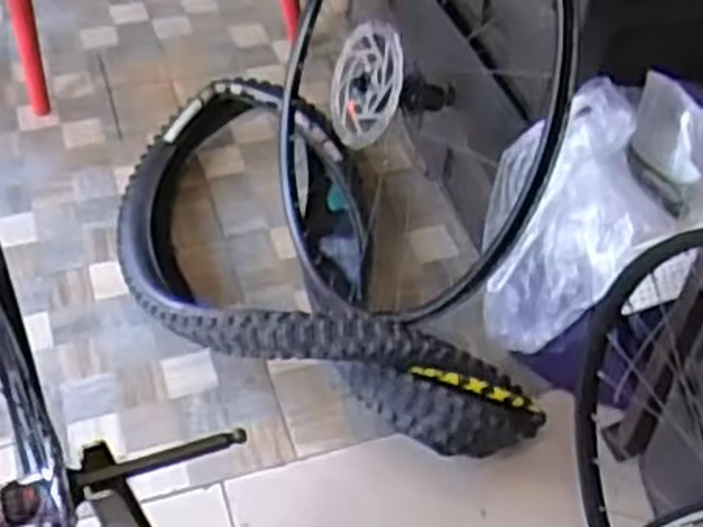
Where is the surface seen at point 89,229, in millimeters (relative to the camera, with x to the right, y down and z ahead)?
(-393, -50, 1432)

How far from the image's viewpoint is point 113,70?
1.70 m

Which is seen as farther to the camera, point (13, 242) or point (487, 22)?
point (13, 242)

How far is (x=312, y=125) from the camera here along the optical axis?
4.849ft

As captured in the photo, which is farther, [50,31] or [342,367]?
[50,31]

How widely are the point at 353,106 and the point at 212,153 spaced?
43.4cm

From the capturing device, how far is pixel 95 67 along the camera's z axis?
1702 millimetres

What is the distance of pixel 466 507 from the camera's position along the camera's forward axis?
1138 millimetres

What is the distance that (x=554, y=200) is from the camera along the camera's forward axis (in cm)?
109.5

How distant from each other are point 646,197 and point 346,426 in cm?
45.9

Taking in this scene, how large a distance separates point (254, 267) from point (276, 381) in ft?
0.69

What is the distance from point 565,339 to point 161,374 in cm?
52.2

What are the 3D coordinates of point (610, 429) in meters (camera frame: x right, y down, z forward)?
(0.322, 0.207, 1.186)

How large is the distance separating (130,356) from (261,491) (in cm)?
27.2

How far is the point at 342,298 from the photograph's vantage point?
1.31m

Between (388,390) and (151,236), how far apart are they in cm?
43.2

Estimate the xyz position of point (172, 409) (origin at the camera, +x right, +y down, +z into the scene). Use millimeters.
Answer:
(-231, 188, 1228)

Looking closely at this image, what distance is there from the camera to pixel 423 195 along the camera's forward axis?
4.918 ft

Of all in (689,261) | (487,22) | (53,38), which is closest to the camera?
(689,261)

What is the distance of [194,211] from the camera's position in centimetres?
146.8

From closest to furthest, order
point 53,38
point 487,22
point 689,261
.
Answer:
point 689,261 → point 487,22 → point 53,38

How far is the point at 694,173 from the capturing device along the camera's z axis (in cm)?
108.7

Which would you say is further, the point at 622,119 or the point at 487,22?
the point at 487,22
